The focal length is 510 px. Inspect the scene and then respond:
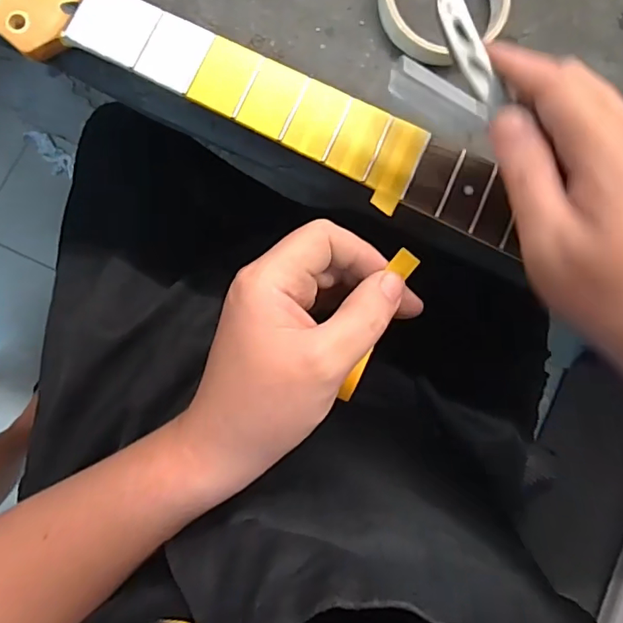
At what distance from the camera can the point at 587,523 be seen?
85.5 cm

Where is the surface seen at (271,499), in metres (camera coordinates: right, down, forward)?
(-0.023, 0.105, 0.321)

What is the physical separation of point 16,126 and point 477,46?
1053mm

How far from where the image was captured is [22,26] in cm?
28.7

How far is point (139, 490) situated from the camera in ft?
0.945

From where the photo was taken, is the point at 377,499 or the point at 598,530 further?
the point at 598,530

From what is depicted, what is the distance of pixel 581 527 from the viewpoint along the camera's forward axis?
2.841 ft

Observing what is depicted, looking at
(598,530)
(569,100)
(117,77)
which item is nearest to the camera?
(569,100)

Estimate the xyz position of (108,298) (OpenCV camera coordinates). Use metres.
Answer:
(-0.183, -0.016, 0.461)

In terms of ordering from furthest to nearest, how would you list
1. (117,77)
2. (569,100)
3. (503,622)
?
(117,77)
(503,622)
(569,100)

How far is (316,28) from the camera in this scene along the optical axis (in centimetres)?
31.6

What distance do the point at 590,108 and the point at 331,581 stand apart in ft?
0.755

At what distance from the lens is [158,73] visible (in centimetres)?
28.1

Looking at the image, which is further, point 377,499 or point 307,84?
point 377,499

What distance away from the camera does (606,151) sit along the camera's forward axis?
0.680 feet

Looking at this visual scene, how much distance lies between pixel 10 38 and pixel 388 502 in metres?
0.360

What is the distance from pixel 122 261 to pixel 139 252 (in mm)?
17

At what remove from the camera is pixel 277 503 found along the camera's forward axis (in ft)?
1.046

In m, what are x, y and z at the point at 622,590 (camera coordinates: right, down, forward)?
(0.424, 0.368, 0.776)

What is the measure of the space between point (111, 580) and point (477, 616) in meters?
0.188

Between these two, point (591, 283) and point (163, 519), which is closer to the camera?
point (591, 283)

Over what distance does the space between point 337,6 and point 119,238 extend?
283 millimetres

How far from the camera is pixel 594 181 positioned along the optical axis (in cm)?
21.2
